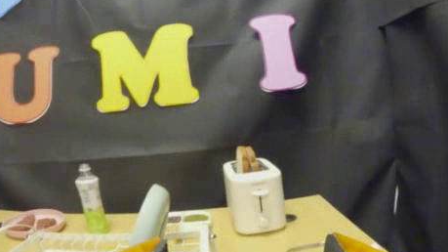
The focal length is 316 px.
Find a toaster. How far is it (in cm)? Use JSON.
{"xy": [255, 196], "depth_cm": 67.5}
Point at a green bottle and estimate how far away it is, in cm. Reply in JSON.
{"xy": [92, 200], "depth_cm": 70.6}
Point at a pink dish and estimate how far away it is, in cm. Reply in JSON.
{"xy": [35, 222], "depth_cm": 71.4}
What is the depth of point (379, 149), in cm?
106.0
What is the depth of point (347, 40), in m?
1.08
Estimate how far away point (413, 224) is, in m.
0.93
